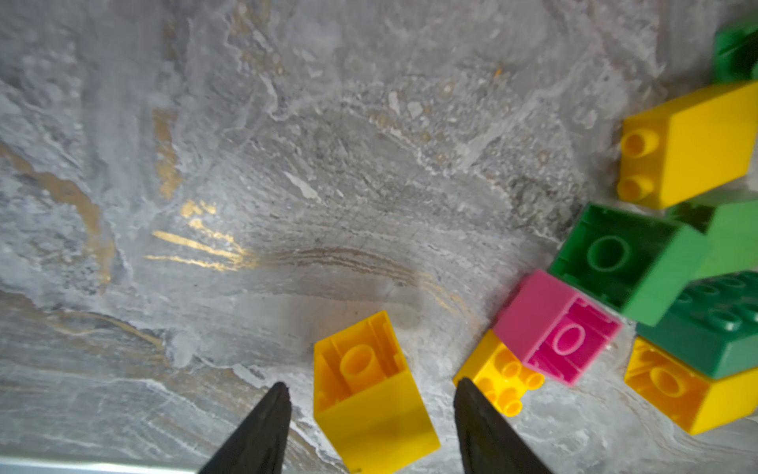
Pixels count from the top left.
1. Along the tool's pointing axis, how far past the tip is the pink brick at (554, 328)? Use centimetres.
around 1.6cm
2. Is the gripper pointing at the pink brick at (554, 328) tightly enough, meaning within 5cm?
no
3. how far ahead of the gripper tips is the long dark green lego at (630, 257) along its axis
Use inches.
around 0.8in
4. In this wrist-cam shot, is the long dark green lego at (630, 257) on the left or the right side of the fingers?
right
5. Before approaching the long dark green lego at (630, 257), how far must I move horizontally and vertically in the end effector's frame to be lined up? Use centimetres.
right: 9.3cm, up: 4.2cm
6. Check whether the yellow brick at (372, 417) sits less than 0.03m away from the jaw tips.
yes
